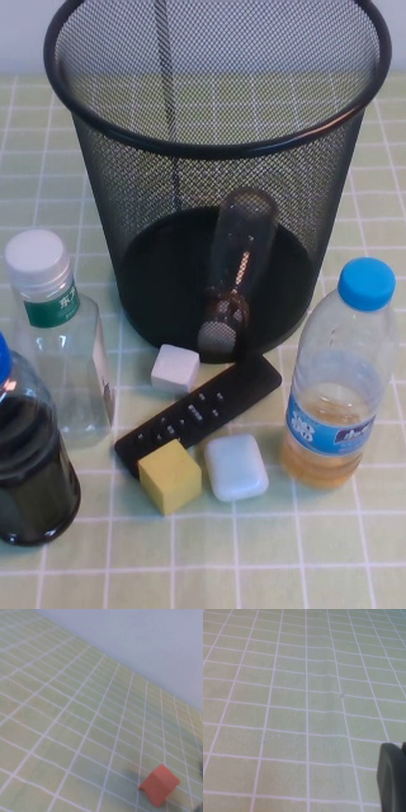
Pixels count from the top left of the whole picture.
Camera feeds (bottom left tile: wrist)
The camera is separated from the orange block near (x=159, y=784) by 34.6 centimetres.
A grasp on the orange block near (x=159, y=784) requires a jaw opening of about 4.7 centimetres.
